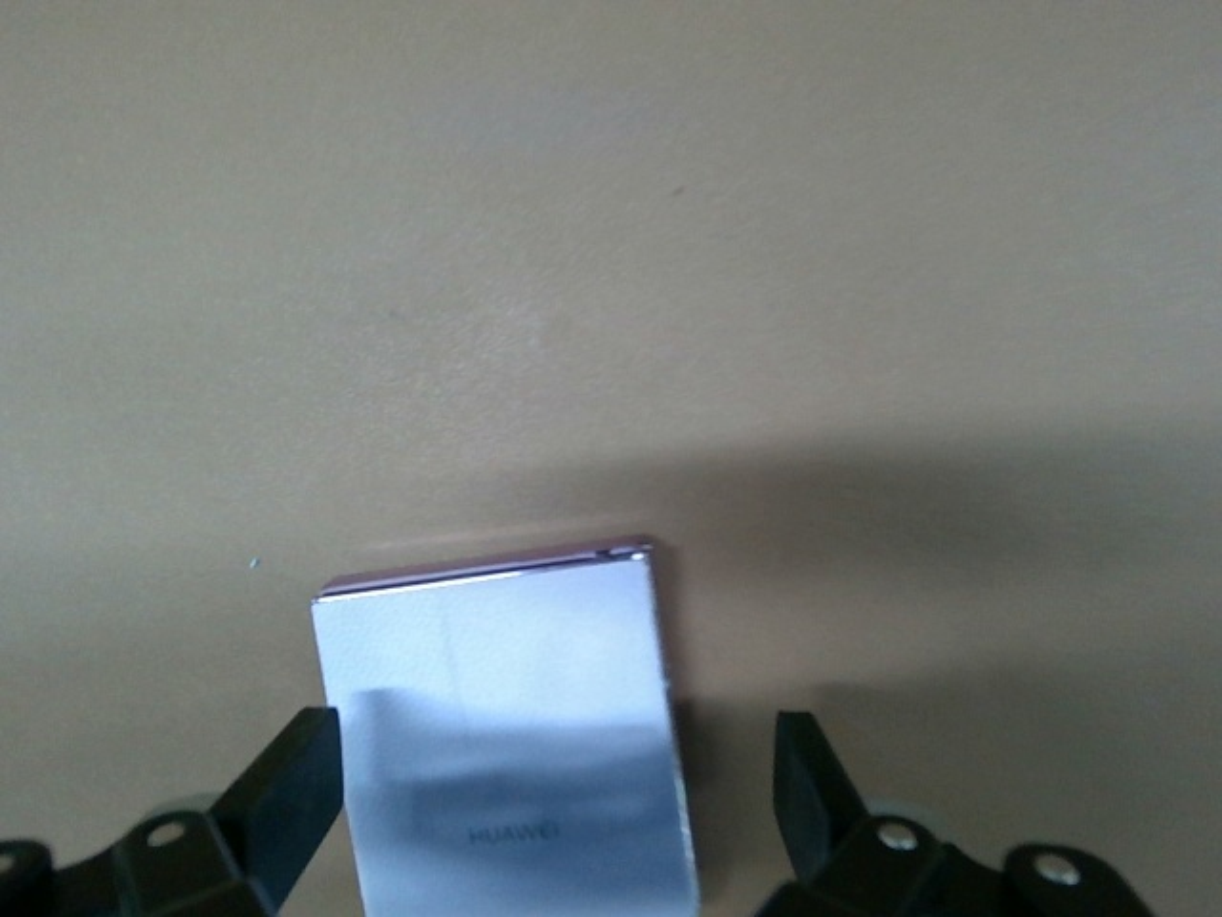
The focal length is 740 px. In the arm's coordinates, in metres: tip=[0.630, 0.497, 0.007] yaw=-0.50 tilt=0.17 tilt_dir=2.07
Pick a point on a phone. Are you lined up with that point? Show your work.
Phone: pixel (493, 686)
Going straight down, the gripper lands at: (567, 730)
Error right in the picture: about -0.013 m
Error up in the picture: about 0.013 m
Picture right, in the arm's axes = (cos(yaw), sin(yaw)) = (cos(-0.50), sin(-0.50)) = (0.878, -0.479)
Picture up, in the arm's axes = (-sin(yaw), cos(yaw)) = (0.479, 0.878)
Move = error right * picture right + error up * picture up = -0.013 * (0.878, -0.479) + 0.013 * (0.479, 0.878) = (-0.005, 0.018) m
Goal = tip + move = (0.630, 0.497) + (-0.005, 0.018) = (0.625, 0.515) m
Distance to move = sqrt((-0.005)^2 + 0.018^2) = 0.019 m
Lined up (within 0.02 m)? 0.019 < 0.02, so yes
